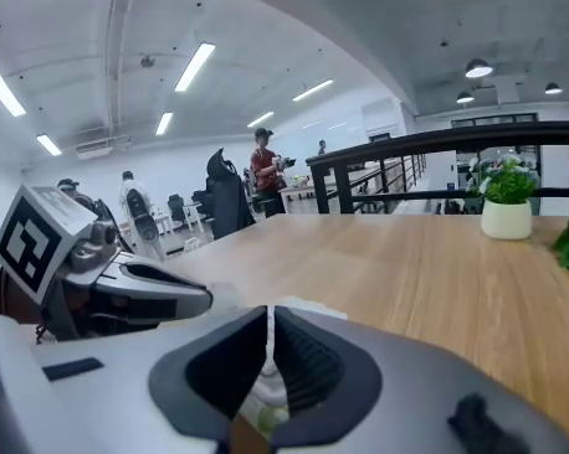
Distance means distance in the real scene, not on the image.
How far is pixel [257, 50] from pixel [288, 84]? About 201 centimetres apart.
How far is pixel [132, 82] from pixel [363, 336]? About 513 centimetres apart.
How far is pixel [188, 71] from pixel [365, 65]? About 256 centimetres apart.
Could you estimate how far pixel [188, 71] is from the camera? It's roughly 208 centimetres from the lens.
How far into the scene is pixel [132, 82], counting from the camera? The camera is 259 centimetres from pixel [132, 82].
Need depth of pixel [363, 336] from the camera. Looks like 7 centimetres.
which of pixel [390, 231] and pixel [365, 65] does the camera see from farther away Looks like pixel [365, 65].
Estimate the distance between the camera and pixel [257, 50]. The camera is 300 centimetres from pixel [257, 50].
